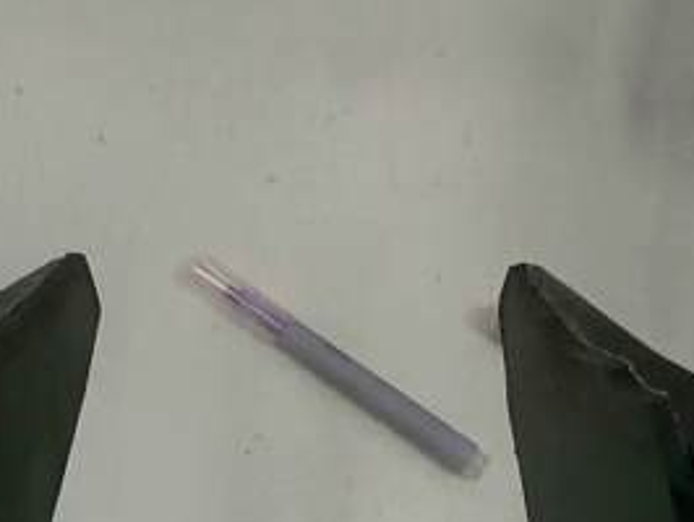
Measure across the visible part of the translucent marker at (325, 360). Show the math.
Real size ~ 12.2 cm
Opposite edges: (192, 266), (482, 470)
Apparent size = sqrt((482 - 192)**2 + (470 - 266)**2) = 355 px
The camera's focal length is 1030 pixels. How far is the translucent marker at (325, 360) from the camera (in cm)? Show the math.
Depth = focal length * real size / apparent size = 1030 * 12.2 / 355 = 35.4 cm
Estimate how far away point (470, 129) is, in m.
0.402
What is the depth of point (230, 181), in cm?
38.2
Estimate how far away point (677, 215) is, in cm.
39.5
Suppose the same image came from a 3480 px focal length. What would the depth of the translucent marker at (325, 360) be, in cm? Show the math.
Depth = focal length * real size / apparent size = 3480 * 12.2 / 355 = 119.6 cm
